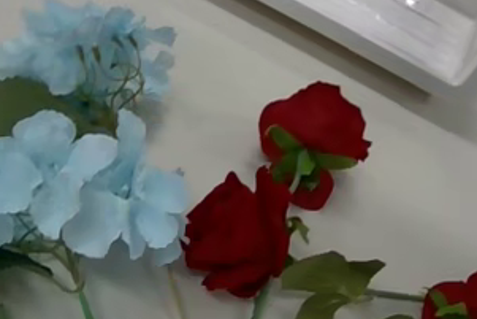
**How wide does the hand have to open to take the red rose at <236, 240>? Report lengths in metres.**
I'd estimate 0.076 metres.

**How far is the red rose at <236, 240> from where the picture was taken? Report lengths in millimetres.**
Approximately 402 millimetres.

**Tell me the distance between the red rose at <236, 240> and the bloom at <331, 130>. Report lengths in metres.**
They're about 0.158 metres apart.

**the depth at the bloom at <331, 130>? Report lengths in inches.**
Roughly 19.9 inches from the viewpoint.

